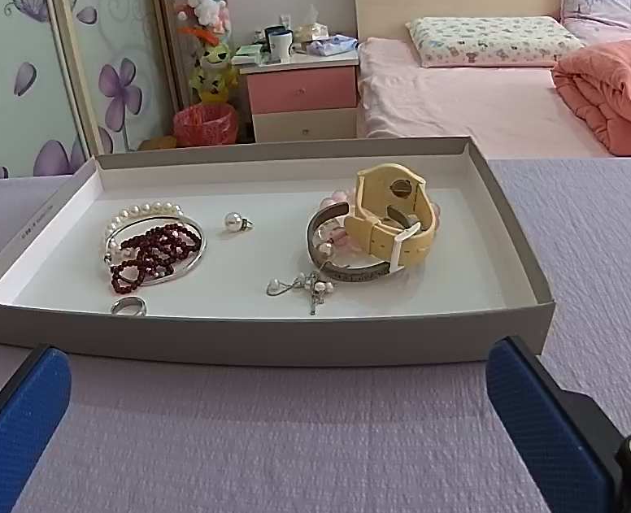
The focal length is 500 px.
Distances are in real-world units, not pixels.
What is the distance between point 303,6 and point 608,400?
85.96 inches

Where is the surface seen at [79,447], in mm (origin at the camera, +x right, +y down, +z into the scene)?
(-110, 94, 209)

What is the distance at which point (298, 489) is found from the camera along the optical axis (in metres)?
0.19

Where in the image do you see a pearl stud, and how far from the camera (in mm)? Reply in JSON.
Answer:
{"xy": [236, 223], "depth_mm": 350}

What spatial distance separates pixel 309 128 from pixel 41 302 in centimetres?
180.4

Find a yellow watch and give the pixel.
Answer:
[394, 212]

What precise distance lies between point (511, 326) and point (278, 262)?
15.5 cm

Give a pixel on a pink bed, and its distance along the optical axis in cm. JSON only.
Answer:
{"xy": [524, 78], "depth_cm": 153.1}

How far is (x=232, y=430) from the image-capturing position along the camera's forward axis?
219 mm

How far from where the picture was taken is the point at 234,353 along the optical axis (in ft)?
0.80

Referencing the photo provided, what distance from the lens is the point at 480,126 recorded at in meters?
1.25

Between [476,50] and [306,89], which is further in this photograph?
[306,89]

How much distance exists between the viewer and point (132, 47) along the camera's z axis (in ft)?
5.87

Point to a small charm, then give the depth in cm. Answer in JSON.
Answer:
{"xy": [304, 285], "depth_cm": 29.9}

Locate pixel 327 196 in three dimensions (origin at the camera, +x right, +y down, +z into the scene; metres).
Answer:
(0.009, -0.046, 0.381)

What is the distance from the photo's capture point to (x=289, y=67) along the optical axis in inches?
73.29

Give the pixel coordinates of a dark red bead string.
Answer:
(154, 252)

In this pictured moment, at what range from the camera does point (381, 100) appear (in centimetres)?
145.7

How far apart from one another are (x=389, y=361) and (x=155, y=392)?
4.60 inches

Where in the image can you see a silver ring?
(128, 305)

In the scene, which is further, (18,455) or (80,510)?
(80,510)

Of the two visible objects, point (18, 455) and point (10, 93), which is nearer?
point (18, 455)

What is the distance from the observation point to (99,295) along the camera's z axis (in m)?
0.30
